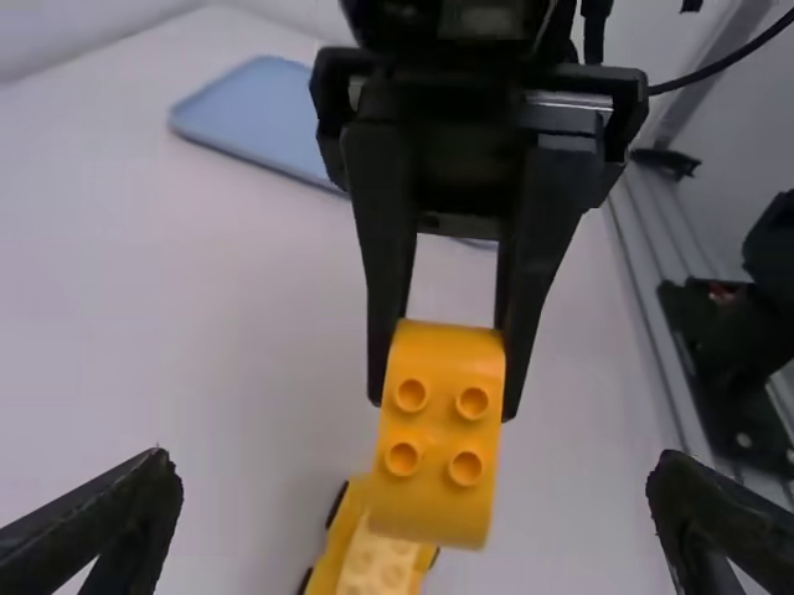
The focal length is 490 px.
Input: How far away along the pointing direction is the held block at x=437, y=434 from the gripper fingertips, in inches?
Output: 1.0 in or so.
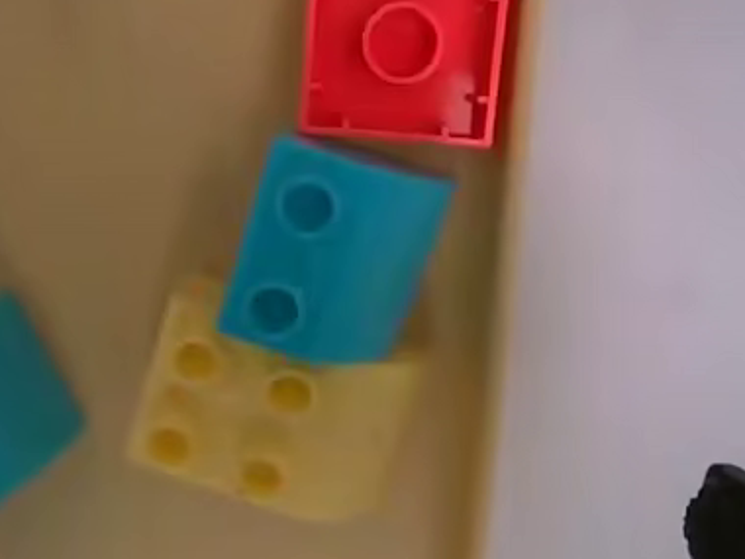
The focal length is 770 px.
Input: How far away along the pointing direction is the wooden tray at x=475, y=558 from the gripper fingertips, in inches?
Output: 1.6 in or so.
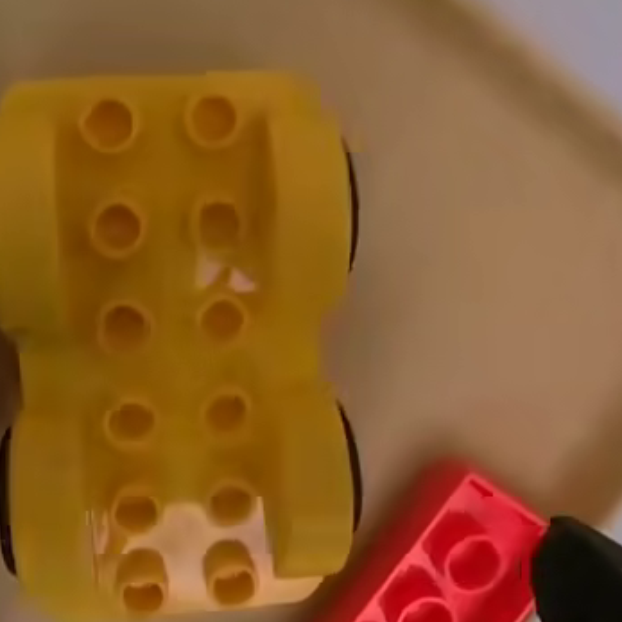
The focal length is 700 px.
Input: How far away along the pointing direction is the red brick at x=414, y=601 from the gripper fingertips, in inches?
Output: 1.3 in or so.
